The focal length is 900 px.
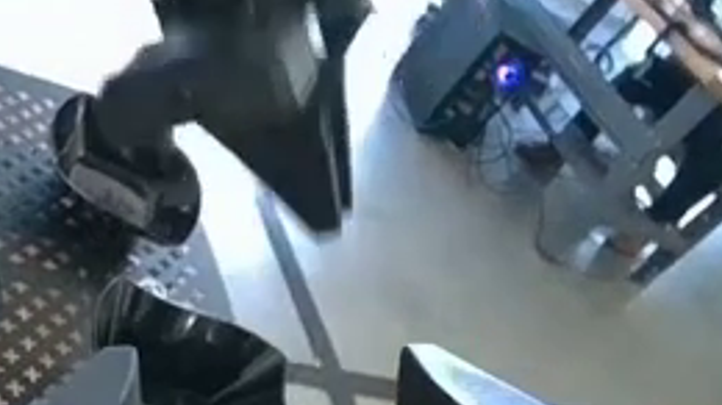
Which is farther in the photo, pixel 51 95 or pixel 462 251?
pixel 462 251

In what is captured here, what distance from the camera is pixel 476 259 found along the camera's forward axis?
3084mm

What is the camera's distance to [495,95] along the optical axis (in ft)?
11.91

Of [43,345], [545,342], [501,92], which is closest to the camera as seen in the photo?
[43,345]

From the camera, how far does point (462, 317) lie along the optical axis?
107.27 inches

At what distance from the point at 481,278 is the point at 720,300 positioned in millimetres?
1654

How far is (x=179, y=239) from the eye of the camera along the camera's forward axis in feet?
1.46

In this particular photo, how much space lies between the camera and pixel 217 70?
0.881 feet

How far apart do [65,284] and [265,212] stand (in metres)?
2.13

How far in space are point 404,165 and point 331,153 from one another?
3005 millimetres

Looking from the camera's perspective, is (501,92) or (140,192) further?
(501,92)

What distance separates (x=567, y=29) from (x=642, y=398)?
1.48m

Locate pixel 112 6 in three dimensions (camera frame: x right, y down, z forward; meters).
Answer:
(-0.827, -0.651, 2.929)

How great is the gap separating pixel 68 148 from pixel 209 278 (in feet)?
0.32

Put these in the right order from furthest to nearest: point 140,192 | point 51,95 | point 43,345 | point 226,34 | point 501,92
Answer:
point 501,92
point 51,95
point 140,192
point 43,345
point 226,34

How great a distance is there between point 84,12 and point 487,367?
1.63 meters

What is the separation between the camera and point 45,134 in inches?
18.08

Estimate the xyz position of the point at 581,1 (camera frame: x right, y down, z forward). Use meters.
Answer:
(0.864, -0.810, 3.885)

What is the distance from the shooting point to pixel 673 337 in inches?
140.40

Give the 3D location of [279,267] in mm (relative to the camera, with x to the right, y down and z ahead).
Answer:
(-220, 169, 2348)

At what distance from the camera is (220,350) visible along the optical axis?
38.1cm

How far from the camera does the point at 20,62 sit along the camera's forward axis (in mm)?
2371

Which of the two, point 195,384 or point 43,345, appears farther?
point 195,384
